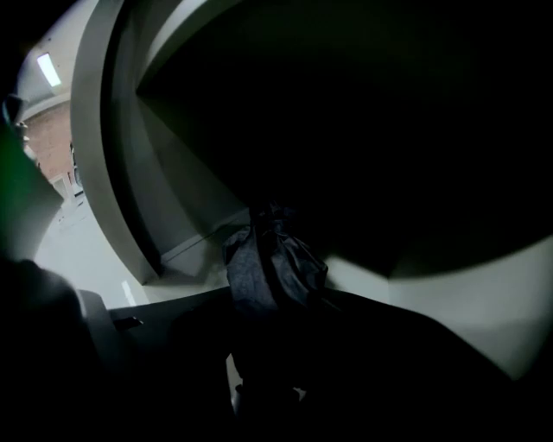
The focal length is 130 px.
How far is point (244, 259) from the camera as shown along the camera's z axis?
94 millimetres

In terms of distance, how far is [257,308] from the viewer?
76mm

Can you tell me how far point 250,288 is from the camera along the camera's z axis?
0.084m

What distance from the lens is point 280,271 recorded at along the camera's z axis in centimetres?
9.0

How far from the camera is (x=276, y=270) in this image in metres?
0.091

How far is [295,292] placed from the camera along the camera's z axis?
3.24 inches

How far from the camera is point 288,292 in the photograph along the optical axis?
8.3 centimetres

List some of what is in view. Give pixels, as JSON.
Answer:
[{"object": "umbrella", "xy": [269, 264]}]

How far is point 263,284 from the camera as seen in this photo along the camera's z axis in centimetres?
8.2
